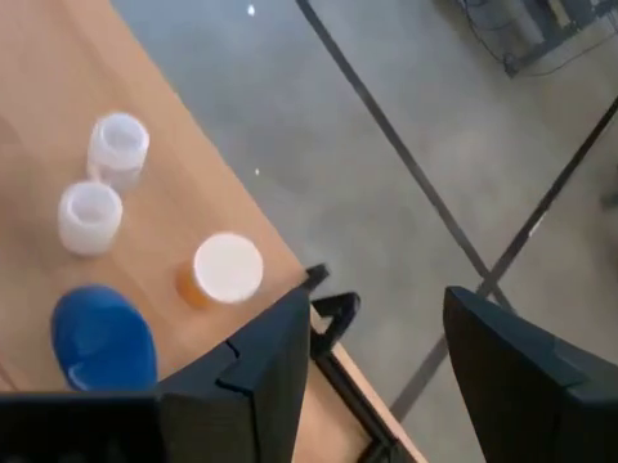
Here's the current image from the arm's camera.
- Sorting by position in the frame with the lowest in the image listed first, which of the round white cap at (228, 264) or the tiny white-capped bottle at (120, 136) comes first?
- the round white cap
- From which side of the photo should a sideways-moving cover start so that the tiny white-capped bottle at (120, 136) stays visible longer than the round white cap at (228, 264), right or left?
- right
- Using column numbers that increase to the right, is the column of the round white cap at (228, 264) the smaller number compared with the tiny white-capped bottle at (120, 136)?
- no
